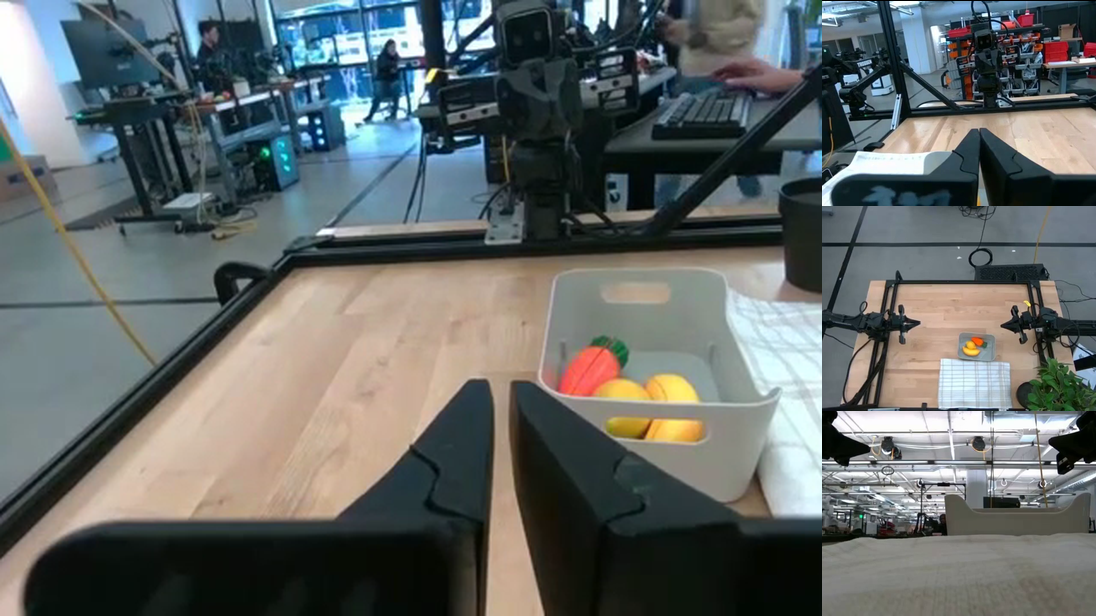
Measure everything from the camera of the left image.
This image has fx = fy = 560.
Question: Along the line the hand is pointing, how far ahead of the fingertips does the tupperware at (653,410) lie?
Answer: about 17.4 cm

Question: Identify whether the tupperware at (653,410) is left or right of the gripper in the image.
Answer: right

